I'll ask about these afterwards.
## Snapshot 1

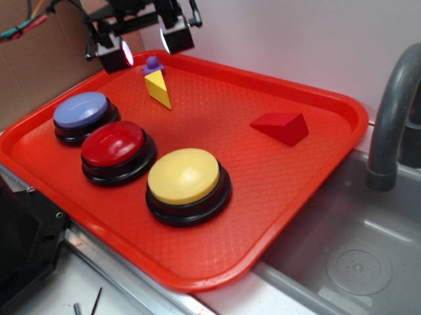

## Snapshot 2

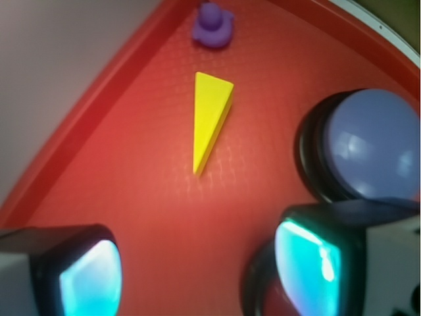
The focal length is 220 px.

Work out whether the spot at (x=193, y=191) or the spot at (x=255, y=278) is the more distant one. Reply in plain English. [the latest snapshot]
Of the spot at (x=193, y=191) and the spot at (x=255, y=278), the one sitting further away is the spot at (x=193, y=191).
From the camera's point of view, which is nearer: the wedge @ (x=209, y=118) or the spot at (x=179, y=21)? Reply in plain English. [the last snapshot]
When the wedge @ (x=209, y=118) and the spot at (x=179, y=21) are compared by distance to the camera, the closer is the wedge @ (x=209, y=118).
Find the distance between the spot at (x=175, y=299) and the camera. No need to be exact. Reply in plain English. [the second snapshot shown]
The depth of the spot at (x=175, y=299) is 150 millimetres.
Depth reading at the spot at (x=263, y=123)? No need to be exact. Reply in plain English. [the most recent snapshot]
The spot at (x=263, y=123) sits 164 millimetres from the camera.
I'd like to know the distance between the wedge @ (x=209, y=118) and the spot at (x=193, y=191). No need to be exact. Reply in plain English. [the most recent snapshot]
Between the wedge @ (x=209, y=118) and the spot at (x=193, y=191), the distance is 56 millimetres.
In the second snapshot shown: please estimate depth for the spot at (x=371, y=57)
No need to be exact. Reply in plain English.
Judging by eye, the spot at (x=371, y=57) is 165 millimetres from the camera.
